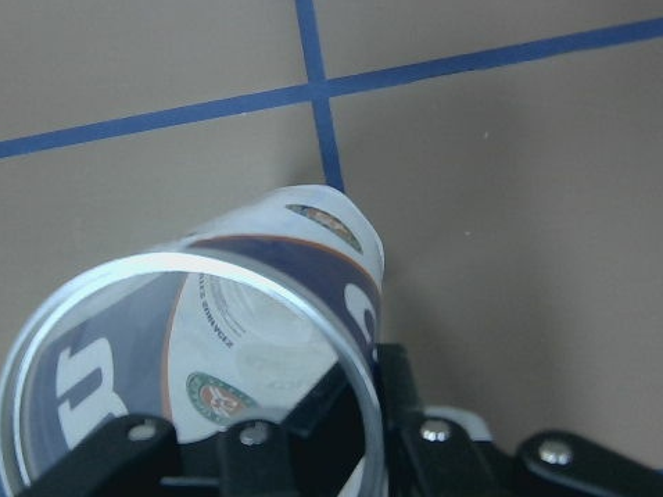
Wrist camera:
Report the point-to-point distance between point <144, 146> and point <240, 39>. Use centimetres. 8.1 cm
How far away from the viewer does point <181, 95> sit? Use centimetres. 35.8 cm
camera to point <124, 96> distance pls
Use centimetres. 36.2 cm
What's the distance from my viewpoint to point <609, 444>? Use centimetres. 35.5 cm
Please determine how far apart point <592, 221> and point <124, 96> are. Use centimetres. 26.5 cm
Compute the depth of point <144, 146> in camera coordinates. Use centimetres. 36.4 cm
